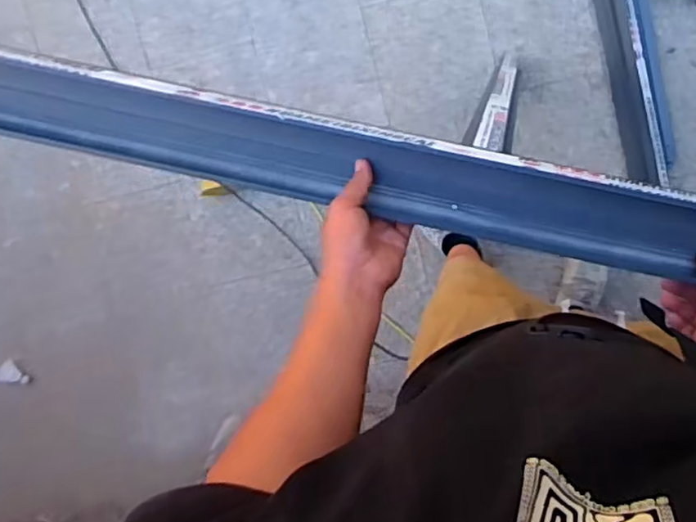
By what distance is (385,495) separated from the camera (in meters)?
0.33

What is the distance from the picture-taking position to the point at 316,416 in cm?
55.6

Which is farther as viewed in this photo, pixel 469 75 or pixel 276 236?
pixel 276 236

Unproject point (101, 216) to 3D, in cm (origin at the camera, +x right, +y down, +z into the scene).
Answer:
(-63.0, -12.2, 186.2)

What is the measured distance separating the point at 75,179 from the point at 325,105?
690mm

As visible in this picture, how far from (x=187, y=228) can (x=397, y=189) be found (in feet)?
3.96

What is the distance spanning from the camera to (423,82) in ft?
5.17

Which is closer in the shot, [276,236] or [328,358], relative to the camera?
[328,358]

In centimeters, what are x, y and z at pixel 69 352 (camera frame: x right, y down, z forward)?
(-76.4, 25.7, 202.7)

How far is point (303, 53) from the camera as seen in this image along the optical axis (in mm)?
1657

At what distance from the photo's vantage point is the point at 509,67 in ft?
3.90

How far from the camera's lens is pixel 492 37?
1497 millimetres

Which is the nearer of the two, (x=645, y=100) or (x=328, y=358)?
(x=328, y=358)

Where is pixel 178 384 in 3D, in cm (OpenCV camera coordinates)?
(-45.6, 34.8, 195.6)

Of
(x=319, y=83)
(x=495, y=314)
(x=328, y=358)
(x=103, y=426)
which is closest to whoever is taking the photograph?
(x=328, y=358)

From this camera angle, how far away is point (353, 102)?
1649mm

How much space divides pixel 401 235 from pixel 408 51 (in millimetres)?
1009

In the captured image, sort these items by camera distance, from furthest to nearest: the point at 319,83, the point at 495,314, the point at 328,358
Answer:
1. the point at 319,83
2. the point at 495,314
3. the point at 328,358

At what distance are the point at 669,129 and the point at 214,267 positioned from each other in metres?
1.24

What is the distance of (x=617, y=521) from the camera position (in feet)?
1.02

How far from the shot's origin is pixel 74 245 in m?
1.91

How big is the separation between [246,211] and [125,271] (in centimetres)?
41.0

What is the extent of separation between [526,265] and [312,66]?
2.451 ft
